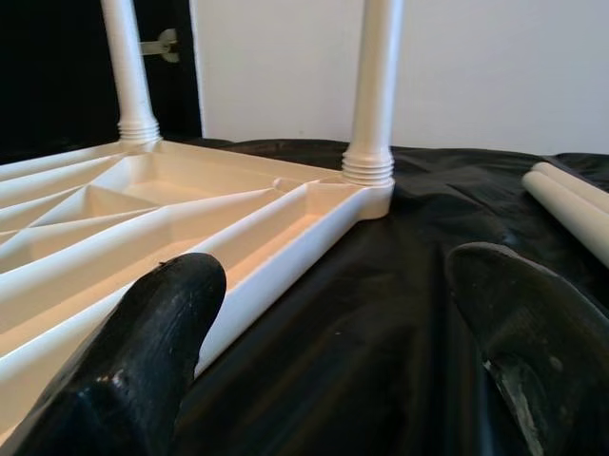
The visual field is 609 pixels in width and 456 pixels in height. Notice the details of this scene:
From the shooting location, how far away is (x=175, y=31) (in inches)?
27.91

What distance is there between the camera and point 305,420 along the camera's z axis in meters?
0.160

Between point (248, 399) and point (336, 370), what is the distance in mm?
43

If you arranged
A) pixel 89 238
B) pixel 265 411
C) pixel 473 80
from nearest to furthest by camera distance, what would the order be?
1. pixel 265 411
2. pixel 89 238
3. pixel 473 80

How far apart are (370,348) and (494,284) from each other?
13.0 cm

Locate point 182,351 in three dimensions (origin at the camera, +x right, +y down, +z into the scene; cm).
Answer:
(-2.3, 2.4, 7.4)

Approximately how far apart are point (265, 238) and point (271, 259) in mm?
70

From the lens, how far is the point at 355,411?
6.43 inches

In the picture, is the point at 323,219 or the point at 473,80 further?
the point at 473,80

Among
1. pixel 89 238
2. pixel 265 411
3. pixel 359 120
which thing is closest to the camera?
pixel 265 411

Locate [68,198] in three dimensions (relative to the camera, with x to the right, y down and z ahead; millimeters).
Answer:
(-212, -23, 344)

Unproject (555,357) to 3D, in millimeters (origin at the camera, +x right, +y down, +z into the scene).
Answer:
(43, 23, 66)

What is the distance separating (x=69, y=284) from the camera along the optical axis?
0.226 m

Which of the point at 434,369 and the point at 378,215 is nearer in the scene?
the point at 434,369

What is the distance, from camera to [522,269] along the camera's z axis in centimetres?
7.5

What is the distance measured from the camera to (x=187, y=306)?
76mm

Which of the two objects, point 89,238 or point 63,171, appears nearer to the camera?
point 89,238

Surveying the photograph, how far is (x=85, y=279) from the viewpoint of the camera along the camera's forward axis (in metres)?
0.233

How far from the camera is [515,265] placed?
77 mm

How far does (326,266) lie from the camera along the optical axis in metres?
0.280

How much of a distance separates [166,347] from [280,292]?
0.573 feet

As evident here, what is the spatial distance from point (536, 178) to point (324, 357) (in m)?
0.284

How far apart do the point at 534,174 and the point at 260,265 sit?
0.955ft
